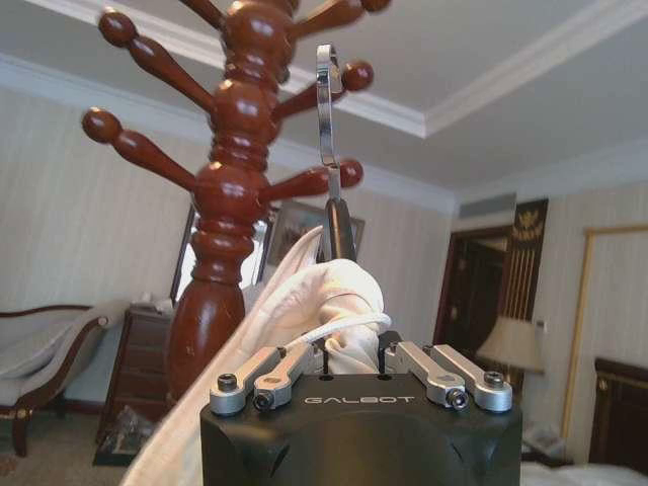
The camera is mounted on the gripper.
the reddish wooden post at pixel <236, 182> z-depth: 0.41 m
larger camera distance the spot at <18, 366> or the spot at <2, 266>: The spot at <2, 266>
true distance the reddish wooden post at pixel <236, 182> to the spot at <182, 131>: 3.21 m
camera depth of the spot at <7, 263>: 2.87 m
